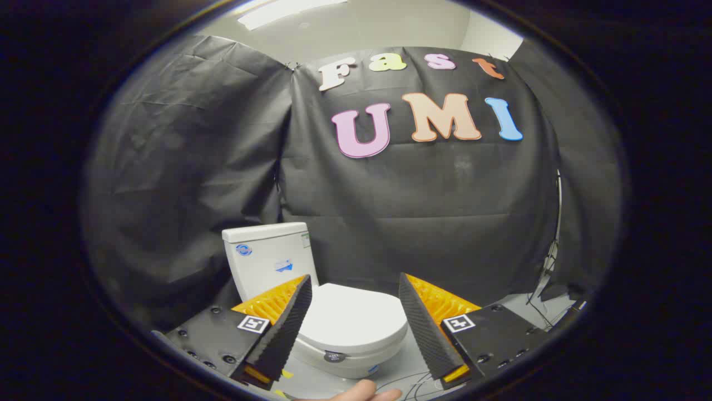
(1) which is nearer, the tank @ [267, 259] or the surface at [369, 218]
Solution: the tank @ [267, 259]
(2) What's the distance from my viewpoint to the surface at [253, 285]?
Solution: 47.6 cm
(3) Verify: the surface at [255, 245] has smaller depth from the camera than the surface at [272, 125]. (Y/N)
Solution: Y
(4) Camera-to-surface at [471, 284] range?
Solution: 67.3 cm
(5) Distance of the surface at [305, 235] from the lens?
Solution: 71.6 cm
